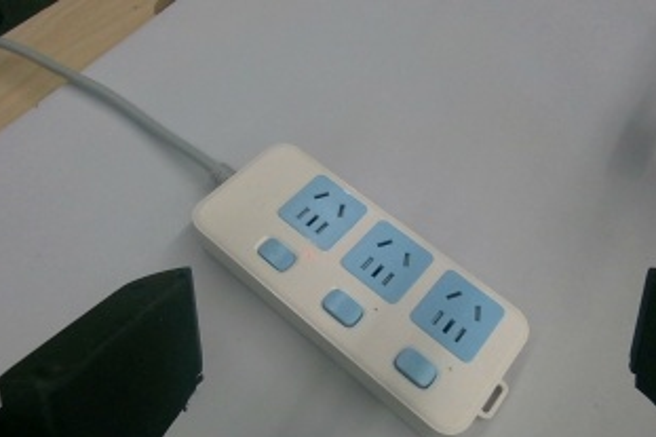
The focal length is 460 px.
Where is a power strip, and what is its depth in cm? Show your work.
Position in the image: (380, 300)
Endpoints: (236, 174), (501, 399)
Size in the image = √((501 − 236)² + (399 − 174)²) = 348 px
Actual size ≈ 17.5 cm
Depth = focal length × actual size / size in the image = 460 × 17.5 / 348 = 23.1 cm
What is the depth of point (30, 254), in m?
0.239
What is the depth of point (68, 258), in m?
0.239
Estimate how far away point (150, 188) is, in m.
0.263
